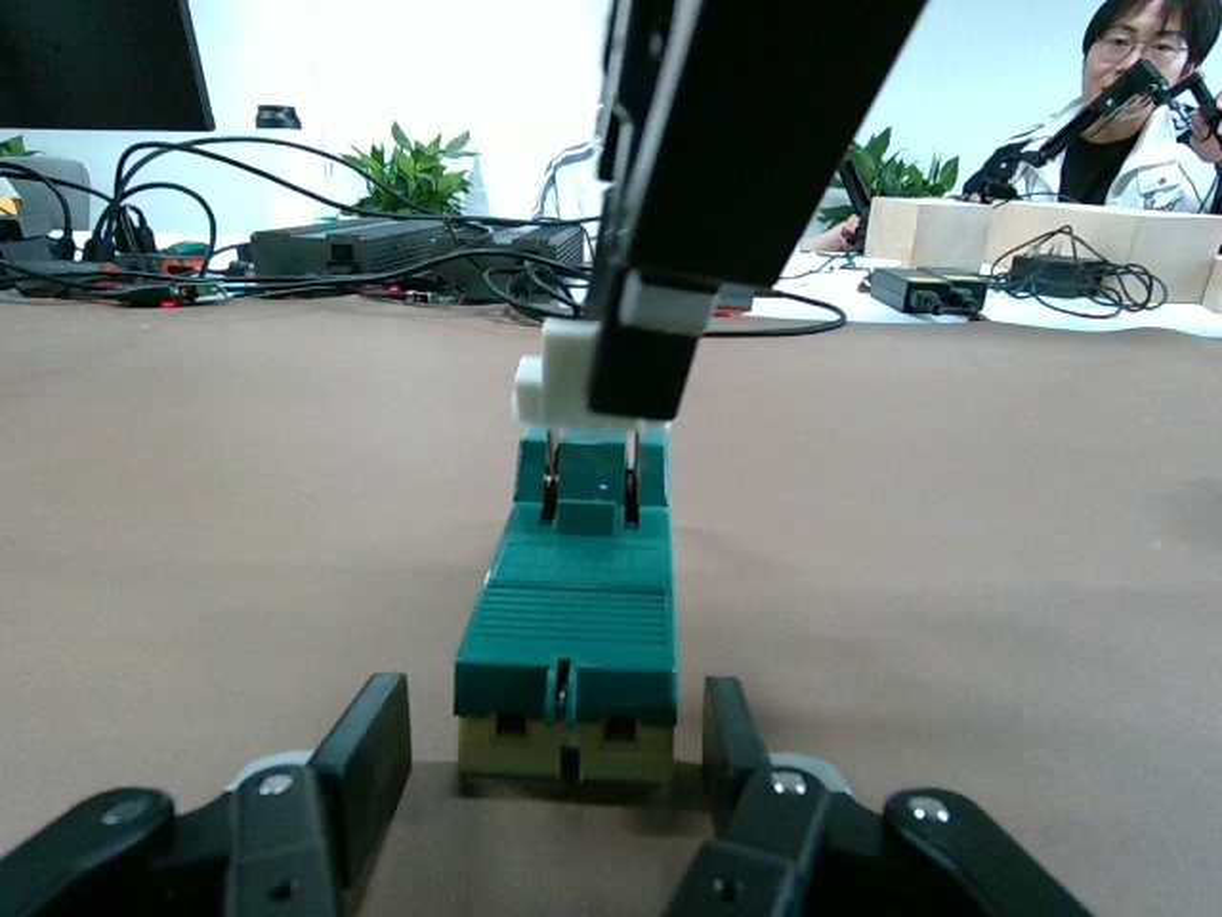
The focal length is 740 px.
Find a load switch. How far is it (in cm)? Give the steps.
Pixel: (573, 633)
Endpoints: (474, 607), (674, 607)
Span in the image = 674 − 474 = 200 px
Physical span ≈ 4.2 cm
Depth = focal length × physical span ÷ span in the image = 740 × 4.2 ÷ 200 = 15.5 cm
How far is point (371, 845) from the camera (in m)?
0.129
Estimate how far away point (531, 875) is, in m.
0.130
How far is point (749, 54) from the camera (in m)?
0.099
